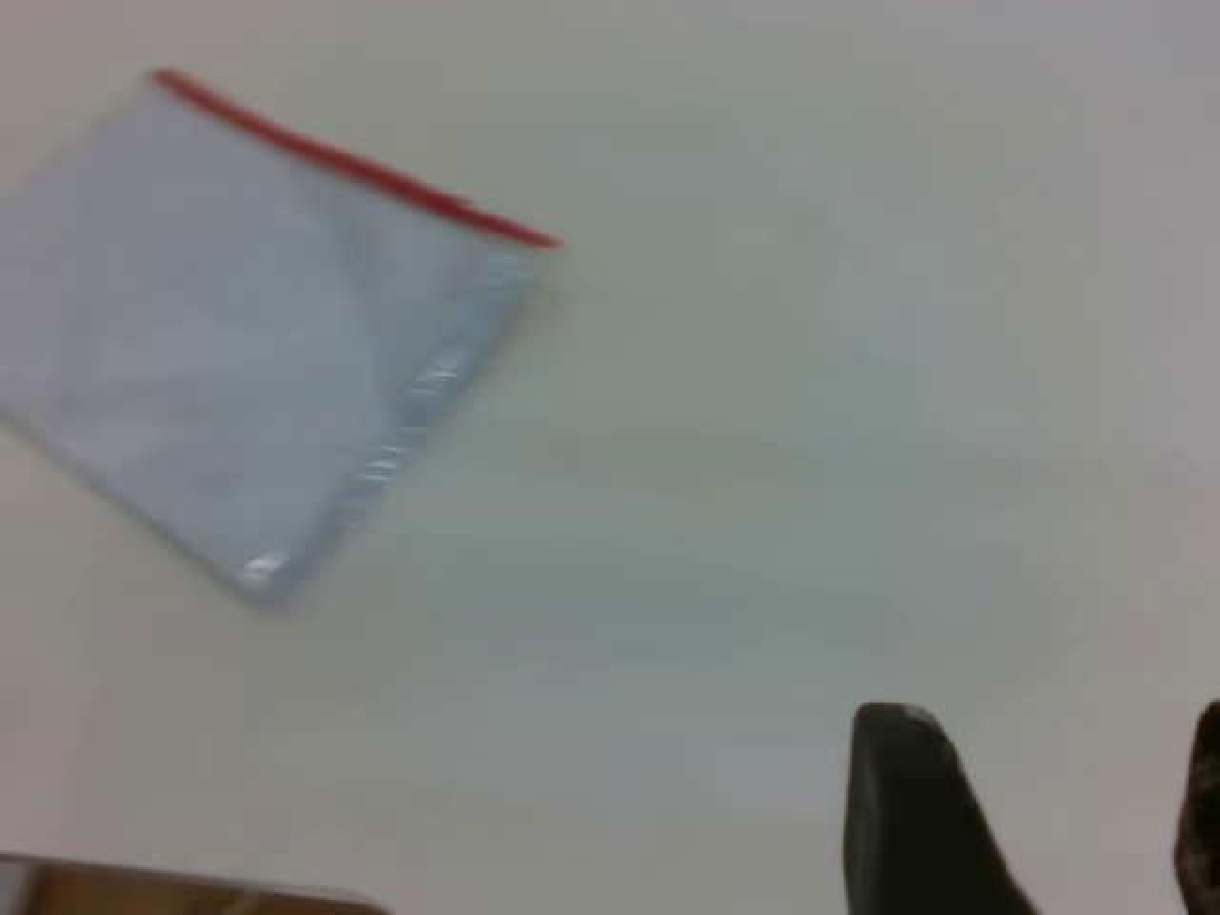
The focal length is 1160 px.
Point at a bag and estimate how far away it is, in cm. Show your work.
Location: (250, 344)
Edges: (97, 489), (340, 152)
Size in the image = √((340 − 97)² + (489 − 152)²) = 415 px
True size ≈ 23.3 cm
Distance = focal length × true size / size in the image = 1160 × 23.3 / 415 = 65.1 cm
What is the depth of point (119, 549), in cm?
56.2
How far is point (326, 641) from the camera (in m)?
0.527
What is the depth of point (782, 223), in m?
0.611
